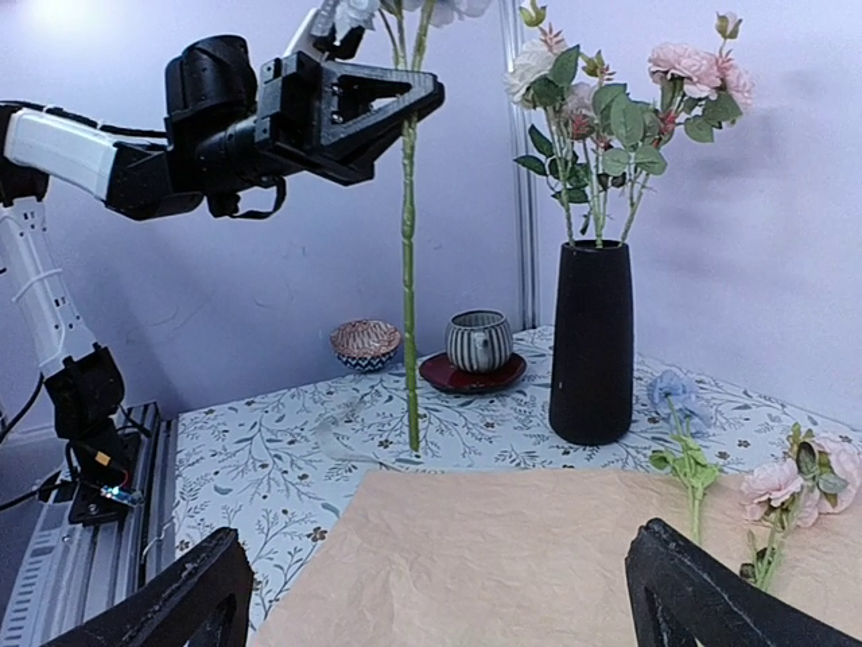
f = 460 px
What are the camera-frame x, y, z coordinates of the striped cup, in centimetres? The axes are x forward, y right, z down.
[62.2, 6.5, 3.0]
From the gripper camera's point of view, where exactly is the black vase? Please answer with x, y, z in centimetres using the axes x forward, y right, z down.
[43.6, 16.1, 1.3]
